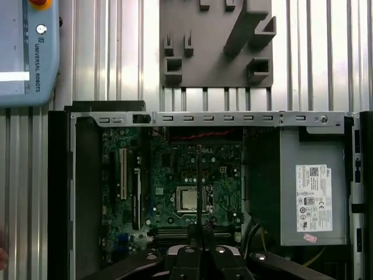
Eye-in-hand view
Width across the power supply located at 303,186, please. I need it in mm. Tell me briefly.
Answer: 144 mm, roughly.
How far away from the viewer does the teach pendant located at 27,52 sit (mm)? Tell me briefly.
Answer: Approximately 381 mm.
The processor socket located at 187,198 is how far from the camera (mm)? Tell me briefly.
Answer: About 400 mm.
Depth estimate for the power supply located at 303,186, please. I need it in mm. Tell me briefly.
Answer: Somewhere near 268 mm.
